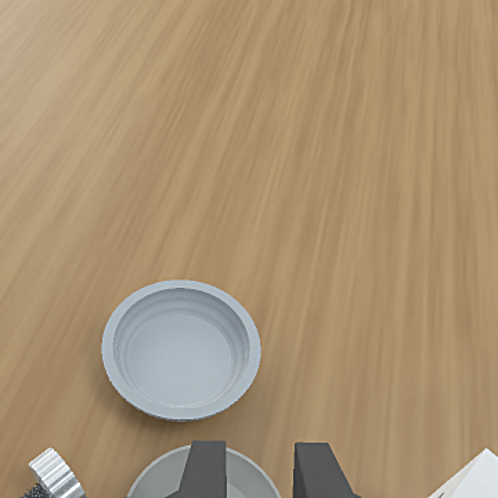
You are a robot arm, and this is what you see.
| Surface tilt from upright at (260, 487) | 46 deg |
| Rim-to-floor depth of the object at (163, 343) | 0.010 meters |
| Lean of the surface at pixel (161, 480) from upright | 50 deg |
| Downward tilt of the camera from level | 50 deg |
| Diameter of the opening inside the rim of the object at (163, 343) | 0.049 meters |
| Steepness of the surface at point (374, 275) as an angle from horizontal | 0 deg |
